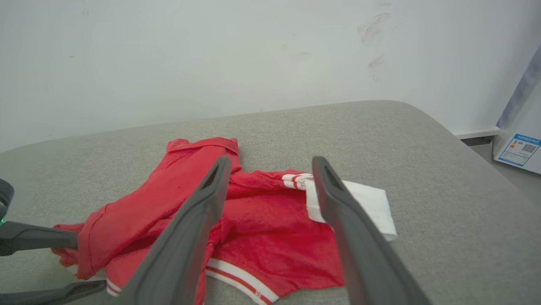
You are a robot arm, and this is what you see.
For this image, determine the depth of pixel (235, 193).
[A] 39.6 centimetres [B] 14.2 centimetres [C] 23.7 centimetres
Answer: C
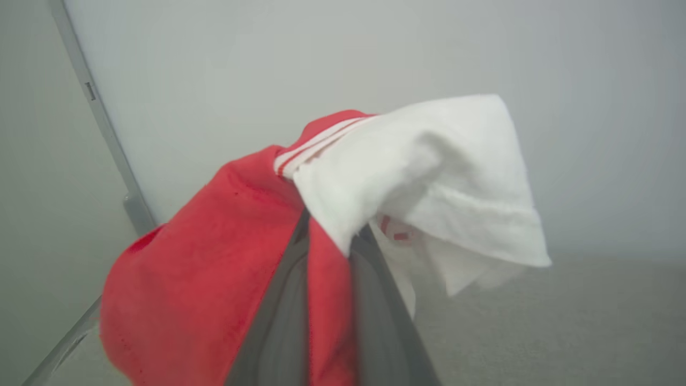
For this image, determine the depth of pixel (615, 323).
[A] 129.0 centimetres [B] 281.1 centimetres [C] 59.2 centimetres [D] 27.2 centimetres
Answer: D
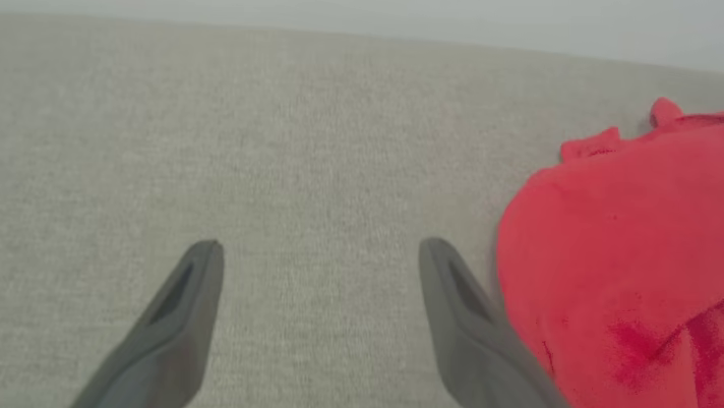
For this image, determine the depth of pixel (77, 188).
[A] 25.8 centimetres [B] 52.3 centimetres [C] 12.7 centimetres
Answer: A
